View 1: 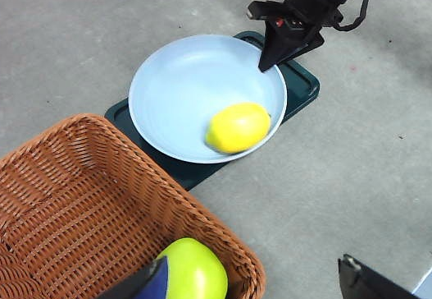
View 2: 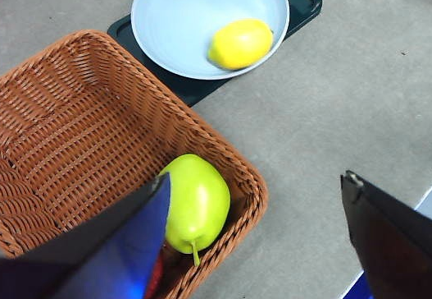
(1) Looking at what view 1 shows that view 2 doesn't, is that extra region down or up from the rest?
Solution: up
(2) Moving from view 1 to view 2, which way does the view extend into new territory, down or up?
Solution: down
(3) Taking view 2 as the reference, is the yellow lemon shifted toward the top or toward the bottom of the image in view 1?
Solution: toward the bottom
